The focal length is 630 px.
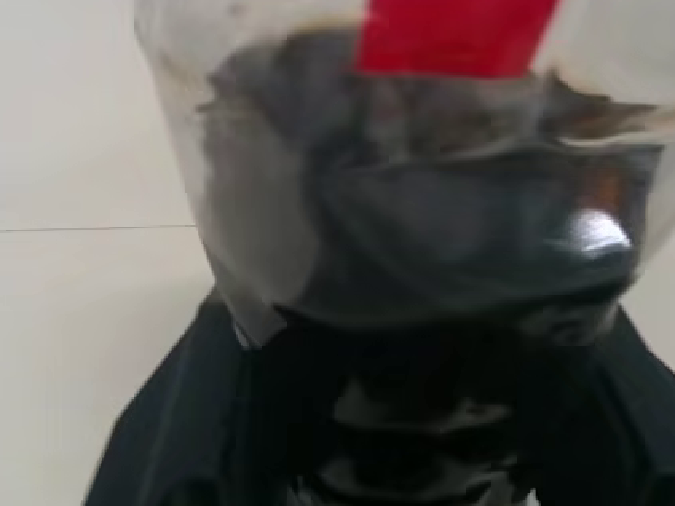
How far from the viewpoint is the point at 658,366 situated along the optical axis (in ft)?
0.231

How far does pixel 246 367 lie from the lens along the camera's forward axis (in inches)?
2.75

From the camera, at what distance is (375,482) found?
7.1cm

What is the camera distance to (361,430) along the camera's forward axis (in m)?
0.068

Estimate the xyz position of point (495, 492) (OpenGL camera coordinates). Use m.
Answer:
(0.019, -0.029, -0.076)

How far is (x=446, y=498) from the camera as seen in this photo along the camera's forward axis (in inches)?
2.87

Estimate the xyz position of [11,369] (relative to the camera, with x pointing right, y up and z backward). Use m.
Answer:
(-0.072, -0.026, -0.139)

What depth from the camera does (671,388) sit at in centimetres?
6.8

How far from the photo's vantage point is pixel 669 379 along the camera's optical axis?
6.9 cm

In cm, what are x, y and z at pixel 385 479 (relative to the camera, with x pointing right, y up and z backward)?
(0.5, -2.5, -7.1)

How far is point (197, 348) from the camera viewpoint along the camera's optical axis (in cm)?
7.1

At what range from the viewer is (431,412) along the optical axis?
0.219 feet
